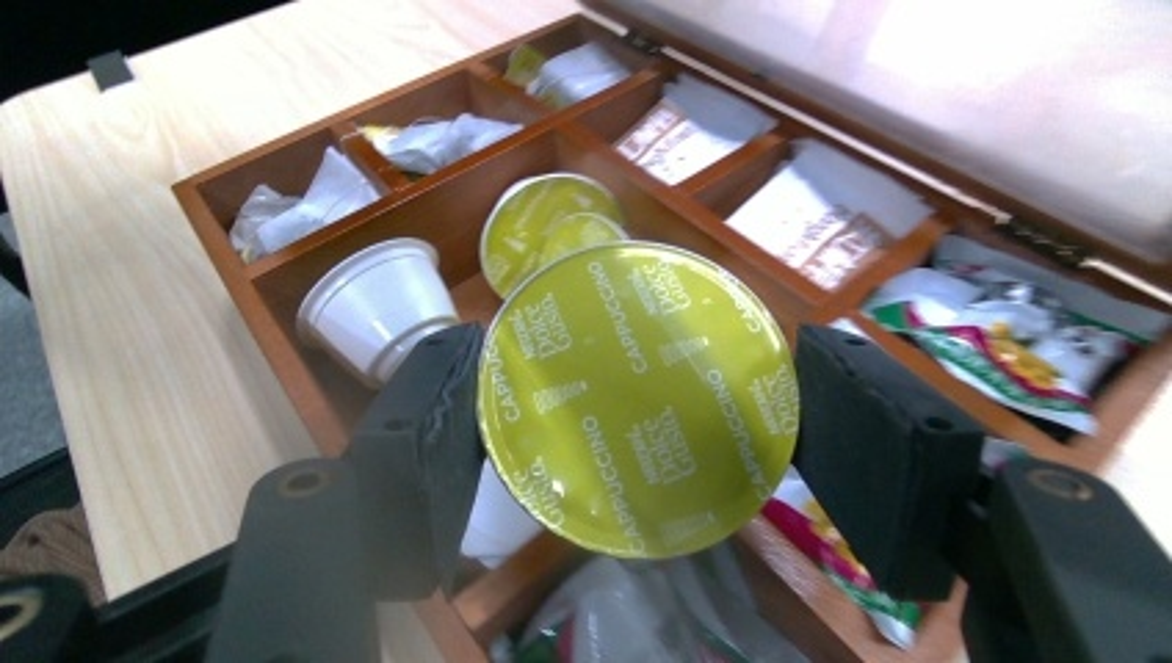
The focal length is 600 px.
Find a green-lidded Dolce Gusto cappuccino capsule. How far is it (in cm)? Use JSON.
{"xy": [637, 401], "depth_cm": 8.8}
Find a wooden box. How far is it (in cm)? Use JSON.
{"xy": [432, 208], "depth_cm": 21.2}
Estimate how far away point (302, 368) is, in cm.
15.9
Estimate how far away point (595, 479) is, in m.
0.086
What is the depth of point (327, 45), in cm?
38.8
